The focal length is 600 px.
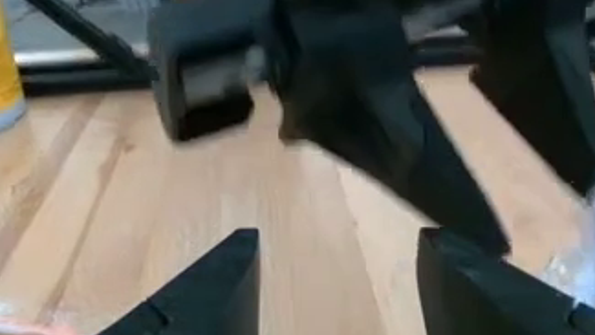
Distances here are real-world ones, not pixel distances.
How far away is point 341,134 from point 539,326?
131 mm

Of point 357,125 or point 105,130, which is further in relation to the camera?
point 105,130

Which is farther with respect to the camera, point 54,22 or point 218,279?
point 54,22

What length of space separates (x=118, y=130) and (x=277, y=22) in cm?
44.0

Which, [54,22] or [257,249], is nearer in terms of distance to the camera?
[257,249]

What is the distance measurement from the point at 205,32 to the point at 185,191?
32.1 centimetres

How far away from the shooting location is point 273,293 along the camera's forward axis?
354mm

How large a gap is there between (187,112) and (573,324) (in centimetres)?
12.4

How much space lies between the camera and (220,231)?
0.415m

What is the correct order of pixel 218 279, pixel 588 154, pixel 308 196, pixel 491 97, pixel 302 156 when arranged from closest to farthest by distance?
1. pixel 218 279
2. pixel 588 154
3. pixel 491 97
4. pixel 308 196
5. pixel 302 156

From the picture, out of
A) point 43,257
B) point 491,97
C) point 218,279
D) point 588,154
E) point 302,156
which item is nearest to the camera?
point 218,279

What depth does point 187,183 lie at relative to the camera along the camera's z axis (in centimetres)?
47.5

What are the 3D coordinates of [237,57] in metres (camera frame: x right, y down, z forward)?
(-0.017, -0.030, 0.162)

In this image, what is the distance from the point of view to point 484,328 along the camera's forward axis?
0.080 meters

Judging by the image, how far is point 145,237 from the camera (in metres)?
0.412

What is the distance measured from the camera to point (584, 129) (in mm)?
186

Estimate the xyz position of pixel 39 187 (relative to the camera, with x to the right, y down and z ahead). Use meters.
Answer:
(-0.212, 0.016, 0.479)

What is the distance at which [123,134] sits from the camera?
567mm

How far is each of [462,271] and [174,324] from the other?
0.042m

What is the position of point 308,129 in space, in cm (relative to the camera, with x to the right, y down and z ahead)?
(0.3, -1.2, 19.0)

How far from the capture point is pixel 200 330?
6.6 cm

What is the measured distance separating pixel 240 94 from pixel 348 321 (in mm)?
190

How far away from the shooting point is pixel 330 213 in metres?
0.429
